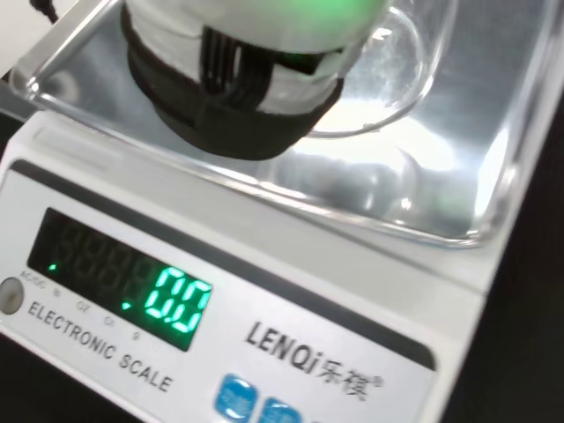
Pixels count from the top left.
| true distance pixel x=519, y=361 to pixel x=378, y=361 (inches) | 3 |
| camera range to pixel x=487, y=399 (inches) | 8 |
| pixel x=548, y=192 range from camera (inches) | 9 |
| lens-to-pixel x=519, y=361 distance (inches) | 8 |
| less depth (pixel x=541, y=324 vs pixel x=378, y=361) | pixel x=378, y=361 |
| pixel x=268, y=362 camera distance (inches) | 7 |
